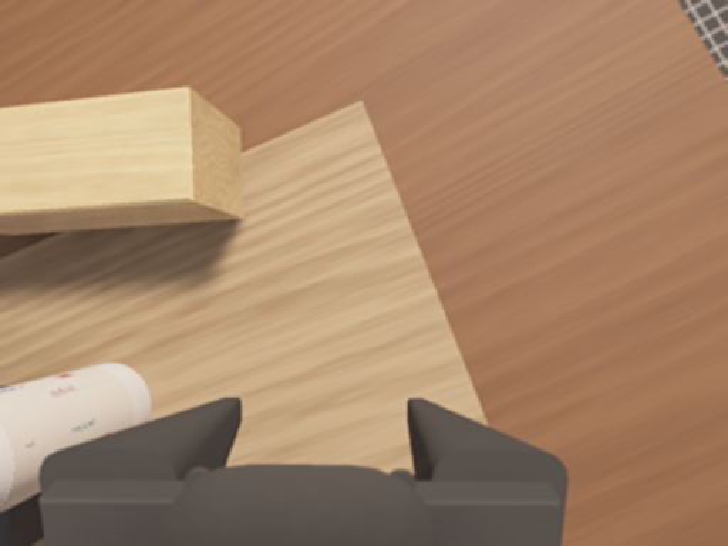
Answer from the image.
Depth-wise, of pixel x=178, y=198 and pixel x=425, y=279, the nearer is pixel x=178, y=198.
From the viewpoint, pixel x=120, y=250 is farther than the block at x=118, y=162 by approximately 61 mm.
The Euclidean distance from the block at x=118, y=162 to pixel x=562, y=357 measures 226 mm.
The direct distance between pixel x=312, y=222 and pixel x=350, y=185 works out to 28 mm.
In this image, the depth of pixel x=312, y=222 is roughly 250 mm.
Seen from the camera, pixel x=562, y=357 lies at a depth of 233 mm.
